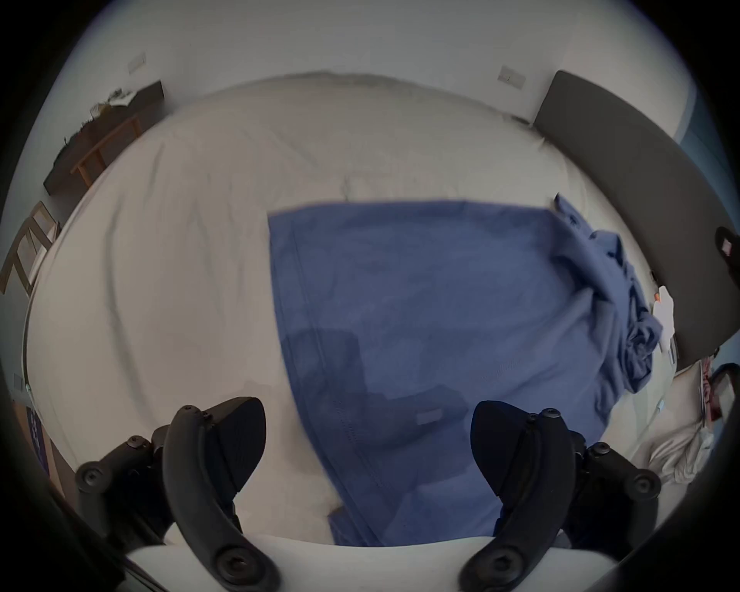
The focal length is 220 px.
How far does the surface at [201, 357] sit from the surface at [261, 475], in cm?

My estimate is 9.6 cm.

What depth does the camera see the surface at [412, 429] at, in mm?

I'd say 130 mm.

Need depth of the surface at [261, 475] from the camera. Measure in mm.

About 104 mm from the camera.

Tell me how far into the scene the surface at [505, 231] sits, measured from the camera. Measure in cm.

It's 23.0 cm away.

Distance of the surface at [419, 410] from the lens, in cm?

The camera is 13.5 cm from the surface at [419, 410].

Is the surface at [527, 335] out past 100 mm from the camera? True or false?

true

